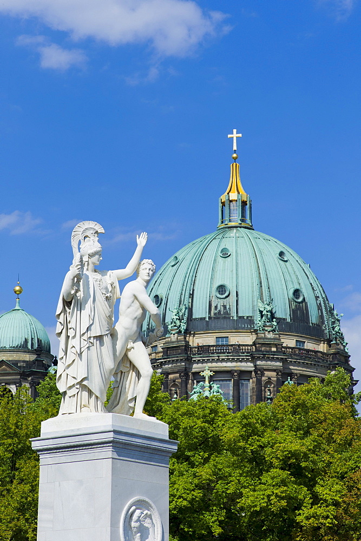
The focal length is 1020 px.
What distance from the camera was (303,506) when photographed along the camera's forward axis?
43406mm

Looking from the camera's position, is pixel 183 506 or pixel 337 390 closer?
pixel 183 506

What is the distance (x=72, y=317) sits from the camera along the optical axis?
1894 cm

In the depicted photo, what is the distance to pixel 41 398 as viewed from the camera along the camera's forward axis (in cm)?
7494

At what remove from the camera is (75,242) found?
19.7m

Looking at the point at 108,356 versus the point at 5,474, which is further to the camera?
the point at 5,474

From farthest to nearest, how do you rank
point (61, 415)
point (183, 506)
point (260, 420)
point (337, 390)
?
point (337, 390), point (260, 420), point (183, 506), point (61, 415)

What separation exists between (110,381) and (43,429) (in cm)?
153

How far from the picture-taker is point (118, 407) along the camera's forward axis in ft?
64.0

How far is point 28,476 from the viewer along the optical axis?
1695 inches

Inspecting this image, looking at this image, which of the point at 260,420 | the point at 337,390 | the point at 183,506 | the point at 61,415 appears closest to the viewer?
the point at 61,415

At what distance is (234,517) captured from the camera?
44594 mm

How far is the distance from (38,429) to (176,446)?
28.3 meters

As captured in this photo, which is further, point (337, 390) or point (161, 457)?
point (337, 390)

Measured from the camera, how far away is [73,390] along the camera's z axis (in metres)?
18.8

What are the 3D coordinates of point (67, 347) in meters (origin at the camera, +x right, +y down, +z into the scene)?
(-2.09, 1.43, 19.02)

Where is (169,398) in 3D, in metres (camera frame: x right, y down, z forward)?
(-0.68, 7.64, 61.12)

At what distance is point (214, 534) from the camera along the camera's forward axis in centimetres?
4306

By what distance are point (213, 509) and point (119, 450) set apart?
26017 mm

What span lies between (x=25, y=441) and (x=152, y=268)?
27551mm

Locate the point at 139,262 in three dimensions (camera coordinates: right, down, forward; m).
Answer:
(-0.81, -0.16, 20.27)

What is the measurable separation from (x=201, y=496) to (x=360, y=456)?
9532mm

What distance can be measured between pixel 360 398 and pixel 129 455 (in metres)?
51.5
